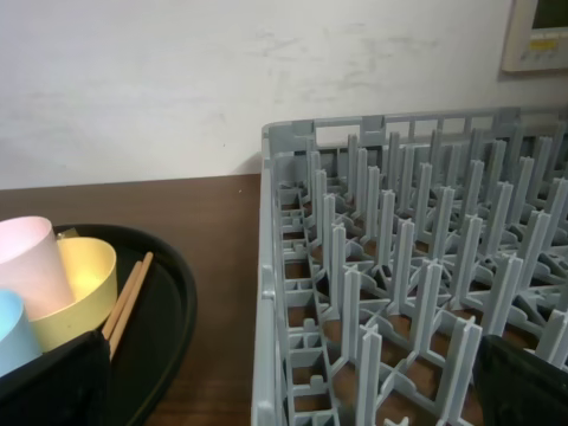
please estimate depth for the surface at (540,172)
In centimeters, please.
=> About 48.2 centimeters
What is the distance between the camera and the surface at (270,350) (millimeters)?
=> About 179 millimeters
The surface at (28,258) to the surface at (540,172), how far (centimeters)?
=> About 56.2 centimeters
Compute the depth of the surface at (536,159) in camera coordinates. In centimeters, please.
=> About 49.0 centimeters
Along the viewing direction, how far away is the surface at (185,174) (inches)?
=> About 24.9 inches
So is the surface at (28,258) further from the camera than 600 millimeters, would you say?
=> No
